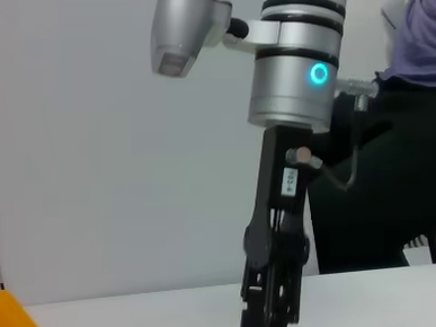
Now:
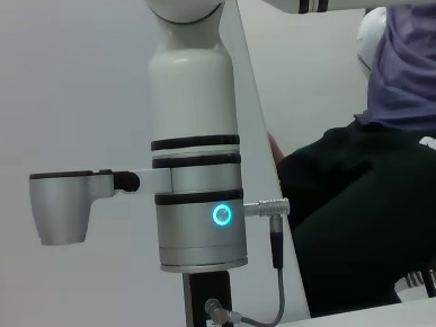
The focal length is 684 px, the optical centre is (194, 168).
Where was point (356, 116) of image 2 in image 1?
[378, 74]
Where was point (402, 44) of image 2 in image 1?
[431, 0]
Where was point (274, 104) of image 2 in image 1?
hidden
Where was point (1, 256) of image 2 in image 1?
[13, 192]
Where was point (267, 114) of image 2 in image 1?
hidden
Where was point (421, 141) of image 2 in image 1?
out of view
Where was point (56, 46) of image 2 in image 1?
out of view
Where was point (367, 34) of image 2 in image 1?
out of view
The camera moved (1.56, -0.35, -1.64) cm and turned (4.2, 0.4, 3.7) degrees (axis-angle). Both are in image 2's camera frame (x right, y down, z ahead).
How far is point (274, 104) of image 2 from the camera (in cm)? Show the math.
Same point in image 1: hidden, so can't triangulate
Depth by eye ≈ 214.2 cm
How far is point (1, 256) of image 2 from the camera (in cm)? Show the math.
Same point in image 1: (13, 192)
Lens distortion: small
Corrected for the turn = (13, 192) rotated by (-4.2, -0.4, -3.7) degrees = (10, 254)
Disparity in x = 10 − 1 = 9 px, too small to triangulate
Depth by eye ≈ 86.5 cm
